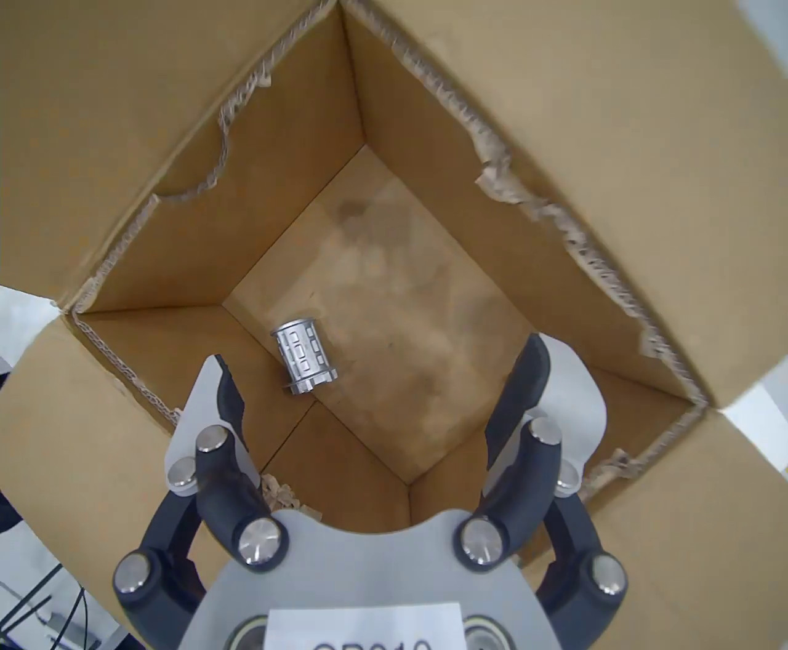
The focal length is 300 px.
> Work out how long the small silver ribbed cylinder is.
6.7 cm
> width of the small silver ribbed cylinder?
3.9 cm
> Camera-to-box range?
14.4 cm
